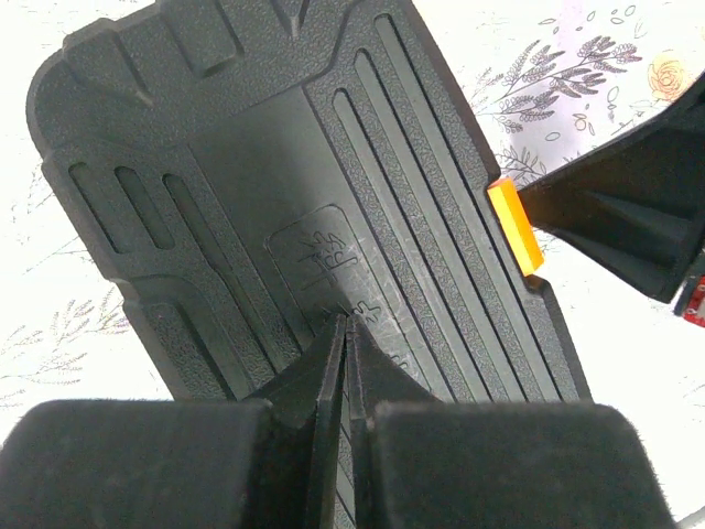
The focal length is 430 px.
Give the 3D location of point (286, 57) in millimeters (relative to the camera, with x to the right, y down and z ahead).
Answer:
(-22, -67, 134)

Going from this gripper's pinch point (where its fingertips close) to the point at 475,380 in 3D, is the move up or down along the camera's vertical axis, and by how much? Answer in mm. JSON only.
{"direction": "down", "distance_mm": 21}

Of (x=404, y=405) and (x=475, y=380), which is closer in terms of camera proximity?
(x=404, y=405)

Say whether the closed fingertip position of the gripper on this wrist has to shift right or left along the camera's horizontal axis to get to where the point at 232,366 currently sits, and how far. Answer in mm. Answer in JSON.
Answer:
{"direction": "left", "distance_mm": 37}

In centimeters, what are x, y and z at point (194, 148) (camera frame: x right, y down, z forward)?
(-5.0, -3.8, 13.3)

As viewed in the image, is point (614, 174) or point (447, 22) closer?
point (614, 174)

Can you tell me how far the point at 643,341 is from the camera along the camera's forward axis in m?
0.236

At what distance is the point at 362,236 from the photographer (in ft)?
0.469

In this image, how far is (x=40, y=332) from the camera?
196mm

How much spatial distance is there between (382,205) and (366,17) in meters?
0.060

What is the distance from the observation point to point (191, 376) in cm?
14.0

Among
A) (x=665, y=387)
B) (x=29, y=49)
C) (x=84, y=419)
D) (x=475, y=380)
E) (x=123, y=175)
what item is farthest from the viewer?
(x=665, y=387)

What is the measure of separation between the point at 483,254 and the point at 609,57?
151mm

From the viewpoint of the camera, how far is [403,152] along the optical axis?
14.2 cm

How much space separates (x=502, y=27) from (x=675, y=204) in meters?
0.121

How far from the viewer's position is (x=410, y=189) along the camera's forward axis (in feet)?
0.471

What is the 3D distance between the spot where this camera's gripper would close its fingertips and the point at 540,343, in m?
0.072

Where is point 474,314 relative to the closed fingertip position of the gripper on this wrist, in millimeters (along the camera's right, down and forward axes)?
(45, -3, 1)

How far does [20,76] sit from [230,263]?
14.3 cm

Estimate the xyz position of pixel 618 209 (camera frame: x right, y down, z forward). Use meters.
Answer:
(0.100, -0.023, 0.161)

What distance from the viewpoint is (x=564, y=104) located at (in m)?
0.216

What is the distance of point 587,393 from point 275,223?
0.136 meters

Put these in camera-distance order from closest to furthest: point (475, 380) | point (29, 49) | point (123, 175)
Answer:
point (123, 175) < point (475, 380) < point (29, 49)

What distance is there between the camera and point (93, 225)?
0.131 metres

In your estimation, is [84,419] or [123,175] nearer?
[84,419]

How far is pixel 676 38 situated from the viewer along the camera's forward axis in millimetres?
221

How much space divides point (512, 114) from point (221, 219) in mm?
157
